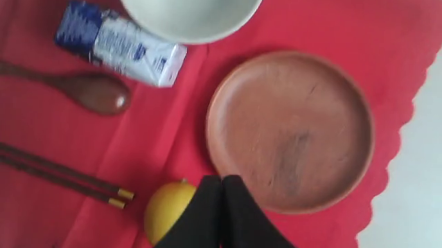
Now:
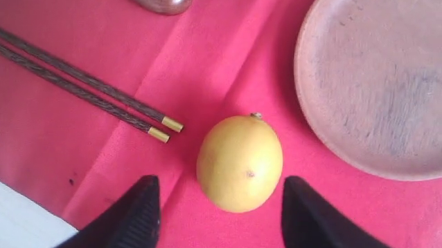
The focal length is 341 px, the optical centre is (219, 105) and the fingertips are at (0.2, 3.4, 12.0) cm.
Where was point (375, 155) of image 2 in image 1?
[278, 198]
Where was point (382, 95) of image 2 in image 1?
[274, 153]
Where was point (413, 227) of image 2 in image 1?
[318, 247]
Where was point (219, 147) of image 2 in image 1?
[156, 210]
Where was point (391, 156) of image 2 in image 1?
[290, 197]
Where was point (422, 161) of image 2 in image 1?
[313, 198]
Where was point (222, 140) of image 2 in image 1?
[155, 204]
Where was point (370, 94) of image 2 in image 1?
[266, 153]
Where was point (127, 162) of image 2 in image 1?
[94, 228]
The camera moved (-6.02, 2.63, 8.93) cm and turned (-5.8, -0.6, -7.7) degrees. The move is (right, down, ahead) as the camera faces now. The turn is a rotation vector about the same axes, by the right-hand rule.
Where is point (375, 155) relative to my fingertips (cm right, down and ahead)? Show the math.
Match in image 1: (278, 198)
Lens distortion: small
Corrected for the turn = (278, 198) rotated by (5.8, 0.6, 7.7) degrees = (270, 169)
Parallax in x = 270 − 375 = -105 px
Pixels from centre = 270 − 219 = 51 px
Depth = (focal length × move right − pixels from centre × move ahead) ÷ parallax = (341 × (-6.02) − 51 × 8.93) ÷ (-105) = (-2052.82 − 455.43) ÷ (-105) = -2508.25 ÷ (-105) = 23.9 cm
Right of the camera = (x − centre x) × depth ÷ focal length = (375 − 219) × 23.9 ÷ 341 = 10.9 cm
Down from the camera = (y − centre y) × depth ÷ focal length = (155 − 105) × 23.9 ÷ 341 = 3.5 cm
Offset = (right, down, depth) − fingertips = (10.9, 3.5, 23.9) − (0.2, 3.4, 12.0) = (10.7, 0.1, 11.9) cm
Between the fingers? no
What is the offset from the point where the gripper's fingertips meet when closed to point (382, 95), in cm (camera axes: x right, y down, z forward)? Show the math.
Match in image 1: (274, 153)
Lens distortion: small
Corrected for the turn = (274, 153) rotated by (5.8, 0.6, 7.7) degrees = (273, 125)
Parallax in x = 273 − 382 = -109 px
Pixels from centre = 273 − 219 = 54 px
Depth = (focal length × move right − pixels from centre × move ahead) ÷ parallax = (341 × (-6.02) − 54 × 8.93) ÷ (-109) = (-2052.82 − 482.22) ÷ (-109) = -2535.04 ÷ (-109) = 23.3 cm
Right of the camera = (x − centre x) × depth ÷ focal length = (382 − 219) × 23.3 ÷ 341 = 11.1 cm
Down from the camera = (y − centre y) × depth ÷ focal length = (95 − 105) × 23.3 ÷ 341 = -0.7 cm
Offset = (right, down, depth) − fingertips = (11.1, -0.7, 23.3) − (0.2, 3.4, 12.0) = (10.9, -4.1, 11.3) cm
Between the fingers? no
